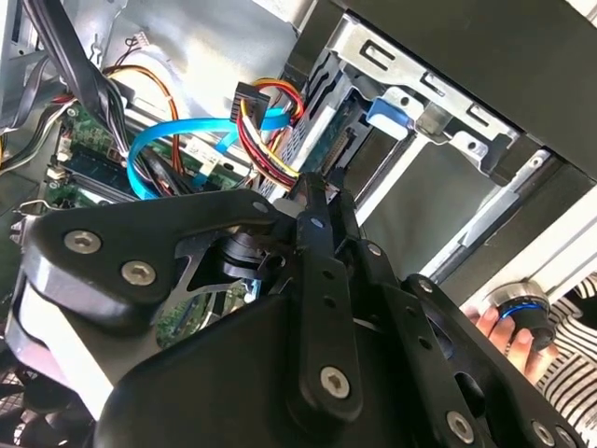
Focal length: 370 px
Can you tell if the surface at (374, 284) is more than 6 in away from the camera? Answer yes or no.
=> no
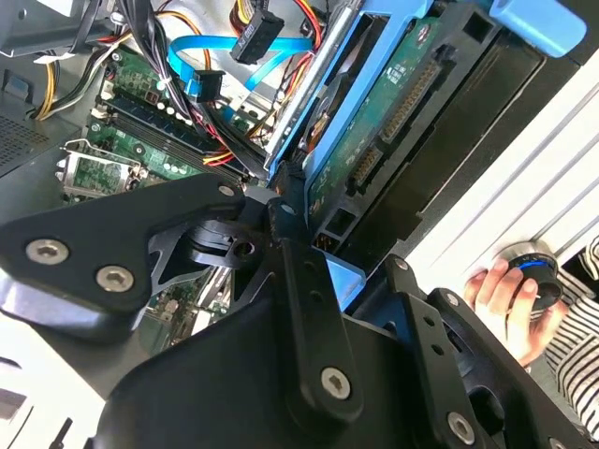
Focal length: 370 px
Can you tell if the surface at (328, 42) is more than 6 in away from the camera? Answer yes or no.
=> yes
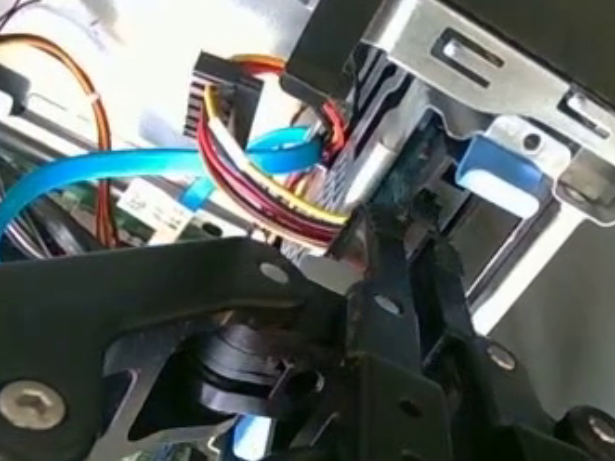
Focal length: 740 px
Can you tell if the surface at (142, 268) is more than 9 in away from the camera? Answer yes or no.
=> no
